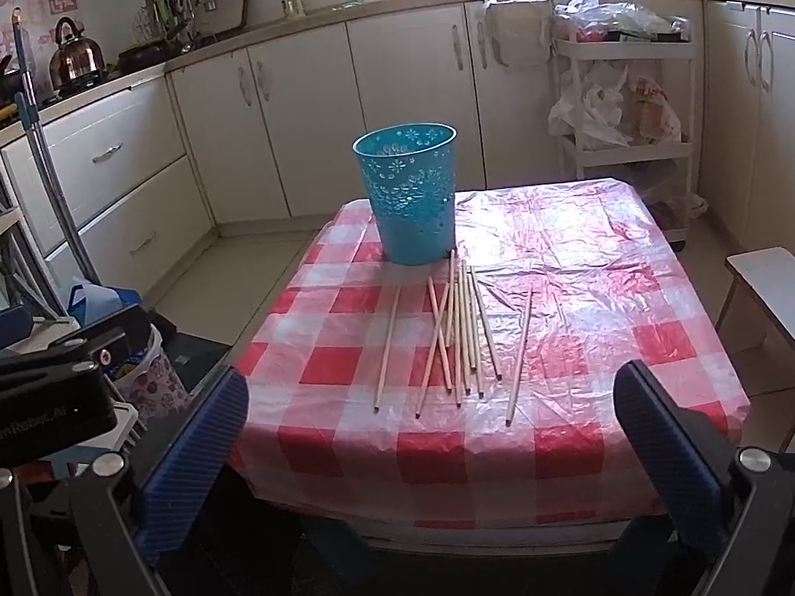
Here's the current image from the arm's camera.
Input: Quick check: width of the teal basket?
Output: Approx. 107 millimeters.
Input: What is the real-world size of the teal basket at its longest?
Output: Approx. 193 millimeters.
